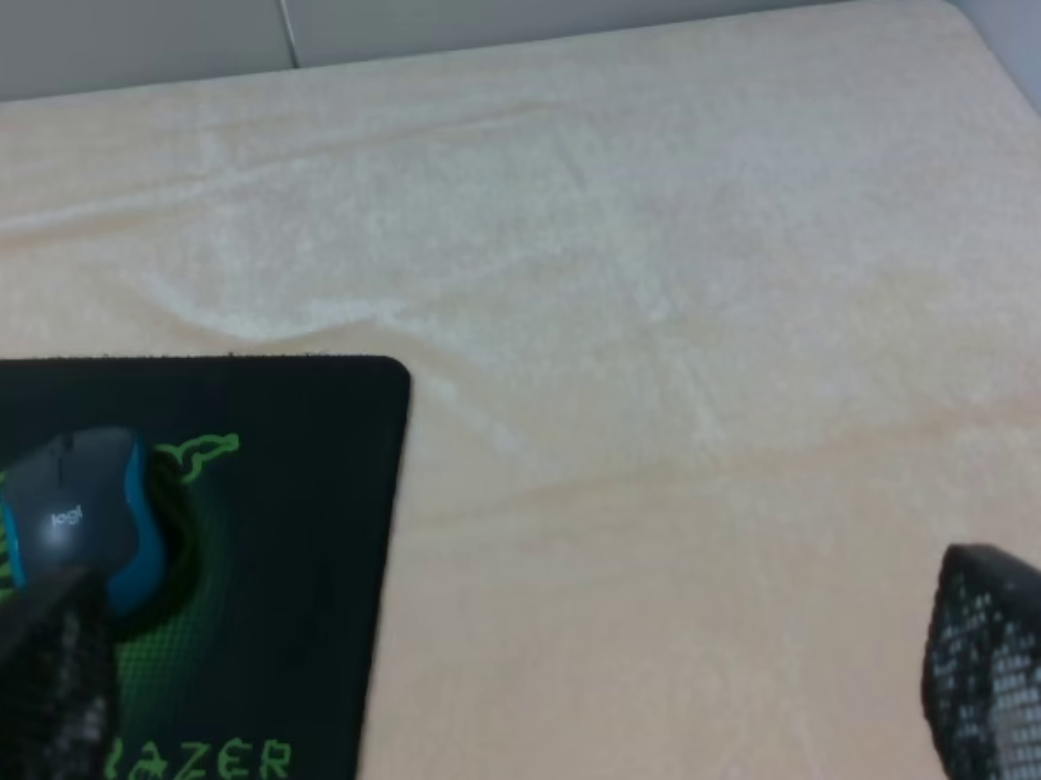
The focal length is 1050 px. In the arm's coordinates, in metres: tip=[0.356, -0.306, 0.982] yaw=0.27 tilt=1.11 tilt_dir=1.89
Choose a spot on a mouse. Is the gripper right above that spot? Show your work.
Mouse: pixel (72, 500)
Spot straight below the gripper: below the picture
Offset right in the picture ~ -0.181 m
Offset up in the picture ~ 0.172 m
Picture right, in the arm's axes = (cos(yaw), sin(yaw)) = (cos(0.27), sin(0.27)) = (0.964, 0.267)
Picture up, in the arm's axes = (-sin(yaw), cos(yaw)) = (-0.267, 0.964)
Move = offset right * picture right + offset up * picture up = -0.181 * (0.964, 0.267) + 0.172 * (-0.267, 0.964) = (-0.220, 0.117) m
Goal = tip + move = (0.356, -0.306) + (-0.220, 0.117) = (0.136, -0.189) m
Distance to move = sqrt((-0.220)**2 + 0.117**2) = 0.249 m
Lined up (within 0.02 m)? 0.249 >= 0.02, so no
